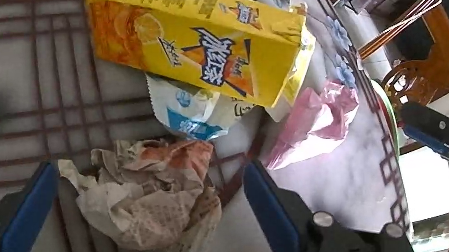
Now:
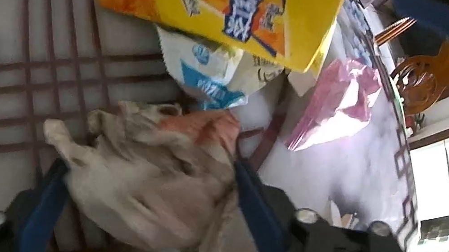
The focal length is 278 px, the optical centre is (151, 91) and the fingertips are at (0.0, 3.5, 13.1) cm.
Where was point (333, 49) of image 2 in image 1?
[313, 71]
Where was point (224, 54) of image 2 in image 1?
[202, 96]
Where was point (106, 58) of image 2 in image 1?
[105, 103]
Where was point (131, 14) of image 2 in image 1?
[125, 64]
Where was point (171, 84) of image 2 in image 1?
[159, 124]
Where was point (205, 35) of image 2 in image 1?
[187, 81]
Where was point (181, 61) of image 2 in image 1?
[166, 107]
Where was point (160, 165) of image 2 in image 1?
[147, 186]
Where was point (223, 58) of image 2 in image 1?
[202, 100]
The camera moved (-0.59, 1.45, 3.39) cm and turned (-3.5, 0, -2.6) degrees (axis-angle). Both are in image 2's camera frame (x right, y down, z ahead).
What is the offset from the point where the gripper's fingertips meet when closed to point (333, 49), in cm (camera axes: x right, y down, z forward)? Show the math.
Same point in image 1: (313, 71)
Lens distortion: too large to triangulate
Estimated depth ≈ 26.3 cm
Right of the camera ≈ 20.6 cm
Down from the camera ≈ -4.7 cm
From the fingertips = (right, down, depth) - fingertips = (20.6, -4.7, 26.3) - (0.0, 3.5, 13.1) = (20.6, -8.2, 13.2) cm
Would closing now pinch that exact spot? no
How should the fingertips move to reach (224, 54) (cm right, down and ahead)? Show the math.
Same point in image 1: (202, 96)
Lens distortion: too large to triangulate
Estimated depth ≈ 14.8 cm
Right of the camera = (x - centre x) × depth / focal length = (224 - 151) × 14.8 / 278 = 3.9 cm
Down from the camera = (y - centre y) × depth / focal length = (54 - 91) × 14.8 / 278 = -2.0 cm
From the fingertips = (right, down, depth) - fingertips = (3.9, -2.0, 14.8) - (0.0, 3.5, 13.1) = (3.9, -5.5, 1.7) cm
Would closing now pinch that exact spot? no
